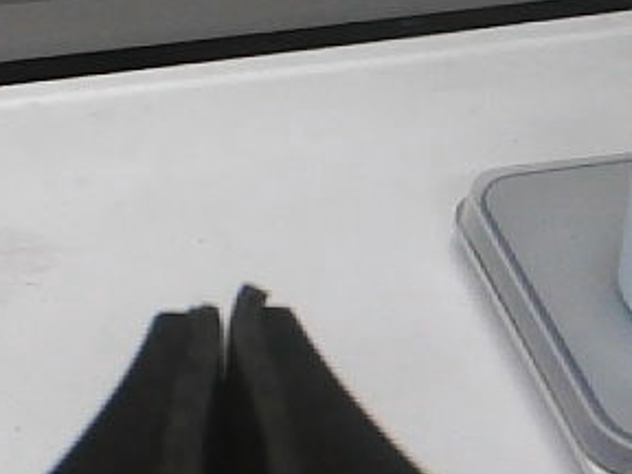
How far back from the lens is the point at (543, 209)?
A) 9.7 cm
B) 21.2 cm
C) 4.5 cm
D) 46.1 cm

D) 46.1 cm

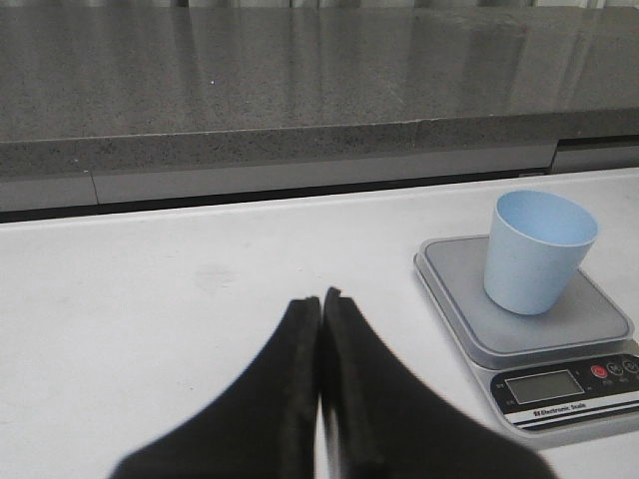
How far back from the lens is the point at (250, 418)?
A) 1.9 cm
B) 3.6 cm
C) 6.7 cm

C) 6.7 cm

